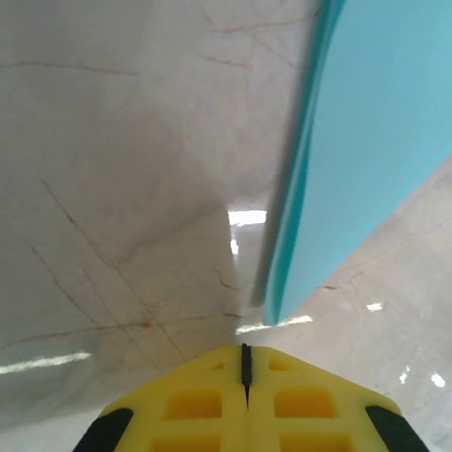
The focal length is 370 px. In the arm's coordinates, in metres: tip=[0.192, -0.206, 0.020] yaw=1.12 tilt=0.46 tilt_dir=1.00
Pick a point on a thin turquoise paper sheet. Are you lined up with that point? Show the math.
Thin turquoise paper sheet: at (410, 74)
Spot straight below the gripper: (236, 350)
Offset right in the image: about 0.041 m
Offset up in the image: about 0.065 m
Image right, in the arm's axes = (cos(yaw), sin(yaw)) = (cos(1.12), sin(1.12)) = (0.436, 0.900)
Image up, in the arm's axes = (-sin(yaw), cos(yaw)) = (-0.900, 0.436)
Move = offset right * image right + offset up * image up = 0.041 * (0.436, 0.900) + 0.065 * (-0.900, 0.436) = (-0.041, 0.065) m
Goal = tip + move = (0.192, -0.206) + (-0.041, 0.065) = (0.151, -0.141) m
Distance to move = sqrt((-0.041)^2 + 0.065^2) = 0.077 m
Lined up (within 0.02 m)? 0.077 >= 0.02, so no
